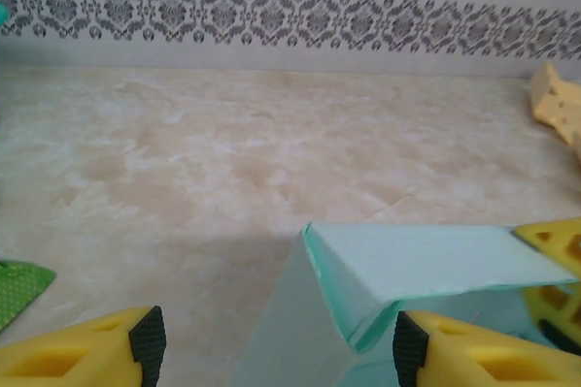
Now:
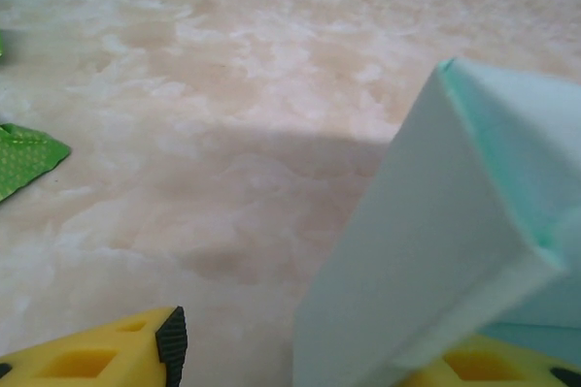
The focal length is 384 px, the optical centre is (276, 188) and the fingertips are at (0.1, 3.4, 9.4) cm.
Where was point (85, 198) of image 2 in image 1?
[74, 310]
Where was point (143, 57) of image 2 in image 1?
[102, 188]
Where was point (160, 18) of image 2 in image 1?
[111, 153]
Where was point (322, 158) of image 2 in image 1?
[249, 250]
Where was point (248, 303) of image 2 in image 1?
[207, 369]
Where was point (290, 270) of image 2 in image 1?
[234, 340]
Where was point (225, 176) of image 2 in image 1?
[180, 274]
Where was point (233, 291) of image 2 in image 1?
[195, 362]
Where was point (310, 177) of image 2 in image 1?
[242, 266]
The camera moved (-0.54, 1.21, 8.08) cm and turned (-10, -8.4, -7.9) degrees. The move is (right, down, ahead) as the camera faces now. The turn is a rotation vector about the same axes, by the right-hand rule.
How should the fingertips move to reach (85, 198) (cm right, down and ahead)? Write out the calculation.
In image 1: (74, 310)
Lens distortion: small
Without the rotation = (74, 310) rotated by (10, 8.4, 7.9) degrees = (137, 212)
Disparity in x = 137 - 85 = 52 px
Pixels from centre = 137 - 276 = -139 px
Depth = (focal length · move right - pixels from centre · move ahead) / disparity = (384 · (-0.54) - (-139) · 8.08) / 52 = (-207.36 - (-1123.12)) / 52 = 915.76 / 52 = 17.6 cm
Right of the camera = (x - centre x) · depth / focal length = (85 - 276) · 17.6 / 384 = -8.8 cm
Down from the camera = (y - centre y) · depth / focal length = (198 - 188) · 17.6 / 384 = 0.5 cm
From the fingertips = (right, down, depth) - fingertips = (-8.8, 0.5, 17.6) - (0.1, 3.4, 9.4) = (-8.9, -2.9, 8.2) cm
Between the fingers? no
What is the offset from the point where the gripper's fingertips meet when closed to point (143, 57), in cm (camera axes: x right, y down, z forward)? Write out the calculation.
In image 1: (102, 188)
Lens distortion: small
Without the rotation = (102, 188) rotated by (10, 8.4, 7.9) degrees = (169, 103)
Disparity in y = 103 - 57 = 46 px
Pixels from centre = 103 - 188 = -85 px
Depth = (focal length · move down - pixels from centre · move ahead) / disparity = (384 · 1.21 - (-85) · 8.08) / 46 = (464.64 - (-686.8)) / 46 = 1151.44 / 46 = 25.0 cm
Right of the camera = (x - centre x) · depth / focal length = (143 - 276) · 25.0 / 384 = -8.7 cm
Down from the camera = (y - centre y) · depth / focal length = (57 - 188) · 25.0 / 384 = -8.5 cm
From the fingertips = (right, down, depth) - fingertips = (-8.7, -8.5, 25.0) - (0.1, 3.4, 9.4) = (-8.8, -11.9, 15.6) cm
Between the fingers? no
